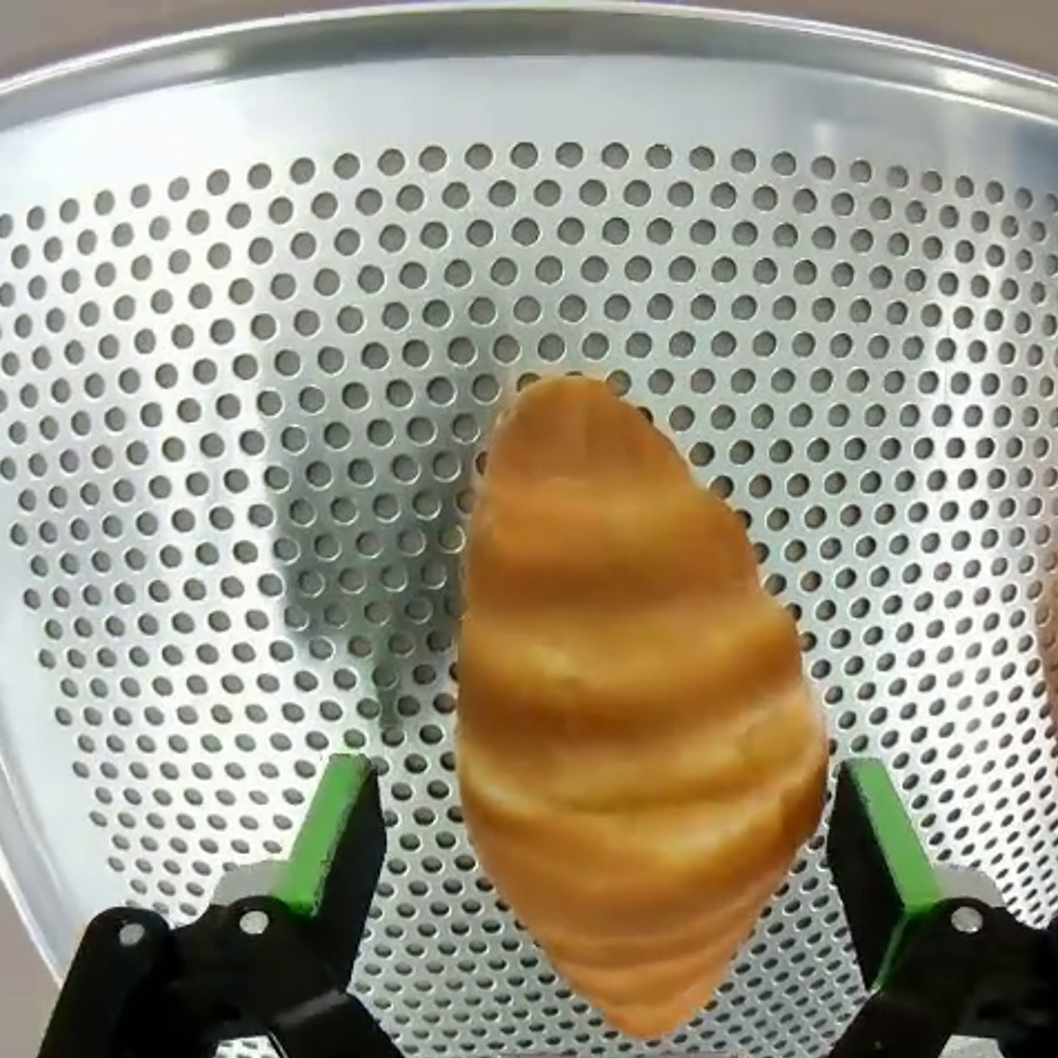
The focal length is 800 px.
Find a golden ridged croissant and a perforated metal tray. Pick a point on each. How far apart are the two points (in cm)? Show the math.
Golden ridged croissant: at (627, 759), depth ≈ 12.1 cm
Perforated metal tray: at (185, 445), depth ≈ 13.6 cm
Difference in the image plane ≈ 9.7 cm
Depth difference = 13.6 - 12.1 = 1.5 cm
Straight-line distance = sqrt(difference in the image plane^2 + depth difference^2) = sqrt(9.7^2 + 1.5^2) = 9.8 cm
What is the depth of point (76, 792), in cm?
15.3
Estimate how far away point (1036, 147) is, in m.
0.142
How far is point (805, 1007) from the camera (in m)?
0.208
